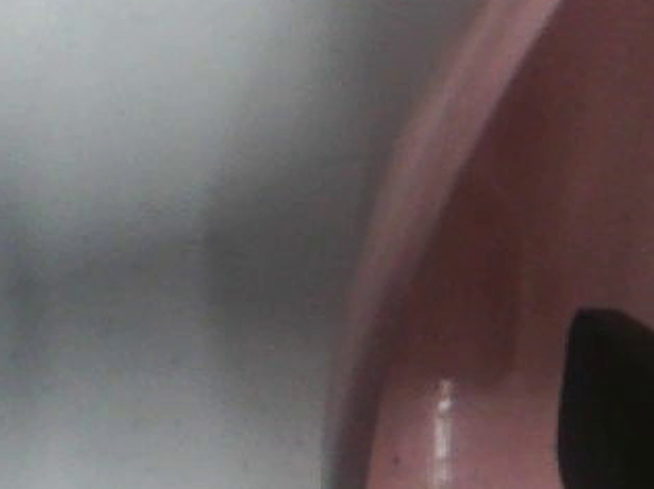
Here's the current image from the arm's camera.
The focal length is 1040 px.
Q1. What's the depth to pixel (x=244, y=381)?
A1. 12.9 cm

Q2. More than 7 cm between the camera and pixel (x=571, y=309)?
A2. yes

Q3. Estimate the distance that separates pixel (x=244, y=381) and pixel (x=309, y=109).
A3. 3.5 cm

Q4. Please determine how far apart pixel (x=542, y=352) and pixel (x=303, y=427) are.
A4. 3.0 cm

